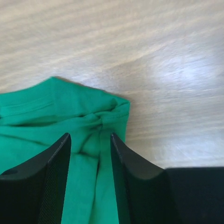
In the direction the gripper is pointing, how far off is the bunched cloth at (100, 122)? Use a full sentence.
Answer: The forward distance from the fingertips along the gripper's pointing direction to the bunched cloth at (100, 122) is 1 in.
